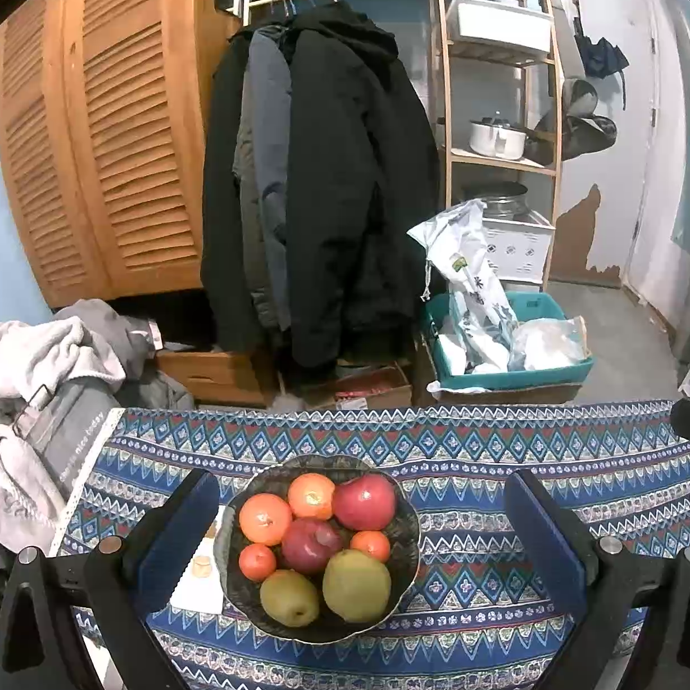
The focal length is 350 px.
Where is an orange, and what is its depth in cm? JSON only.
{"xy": [266, 518], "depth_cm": 36.9}
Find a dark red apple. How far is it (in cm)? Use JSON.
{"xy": [363, 503], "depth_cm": 35.9}
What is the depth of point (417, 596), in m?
0.32
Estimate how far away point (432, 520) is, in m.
0.39
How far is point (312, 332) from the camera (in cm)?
65.8
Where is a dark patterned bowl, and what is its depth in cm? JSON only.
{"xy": [404, 531], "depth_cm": 36.5}
